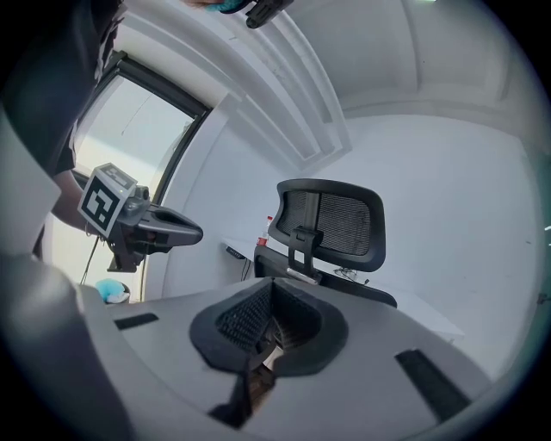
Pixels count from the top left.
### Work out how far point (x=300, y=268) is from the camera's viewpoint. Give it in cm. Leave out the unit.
31.3

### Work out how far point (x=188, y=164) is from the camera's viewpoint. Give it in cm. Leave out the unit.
58.3

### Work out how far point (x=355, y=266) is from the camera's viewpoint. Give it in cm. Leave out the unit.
25.1

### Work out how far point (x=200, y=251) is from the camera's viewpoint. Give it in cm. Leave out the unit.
73.7

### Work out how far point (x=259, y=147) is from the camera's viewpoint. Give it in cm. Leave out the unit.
95.9

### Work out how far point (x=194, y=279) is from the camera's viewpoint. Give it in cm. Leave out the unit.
72.4

